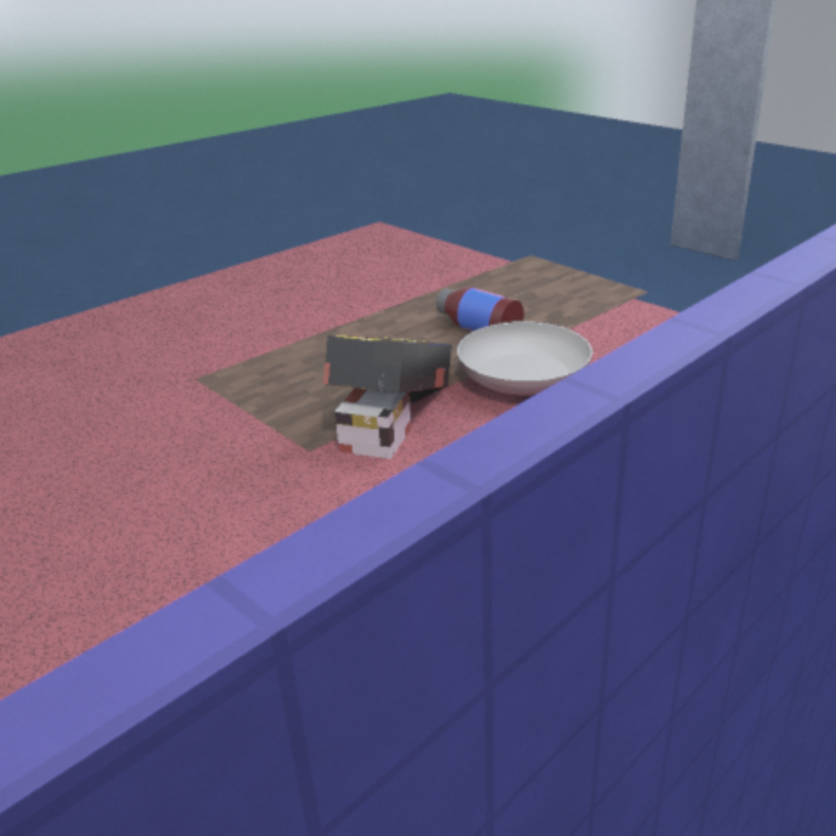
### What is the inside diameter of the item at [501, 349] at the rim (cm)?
Approximately 14 cm.

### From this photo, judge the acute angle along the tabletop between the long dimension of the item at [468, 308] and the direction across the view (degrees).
Approximately 41 deg.

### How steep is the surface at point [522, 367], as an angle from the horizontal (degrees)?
Approximately 0 deg.

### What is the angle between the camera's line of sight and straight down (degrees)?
Approximately 60 deg.

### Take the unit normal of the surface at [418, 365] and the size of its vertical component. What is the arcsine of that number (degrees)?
Approximately 0 deg.

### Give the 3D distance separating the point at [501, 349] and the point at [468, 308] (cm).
Approximately 7 cm.

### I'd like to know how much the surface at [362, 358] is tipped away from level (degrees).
Approximately 65 deg.

